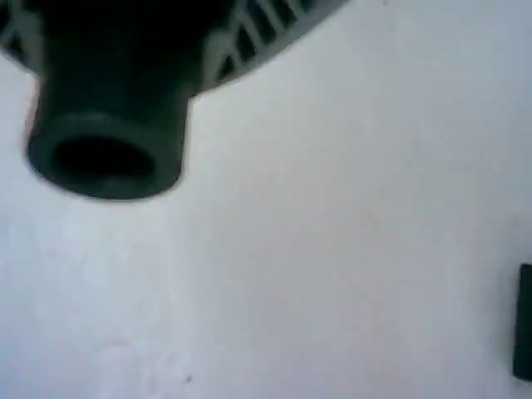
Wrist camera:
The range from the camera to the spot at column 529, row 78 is 8.4 in.
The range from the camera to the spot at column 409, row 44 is 8.8 in.
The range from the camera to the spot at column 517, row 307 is 8.4 in.
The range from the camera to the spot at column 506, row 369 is 8.4 in.
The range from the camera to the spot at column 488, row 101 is 8.5 in.
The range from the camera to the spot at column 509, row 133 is 8.4 in.
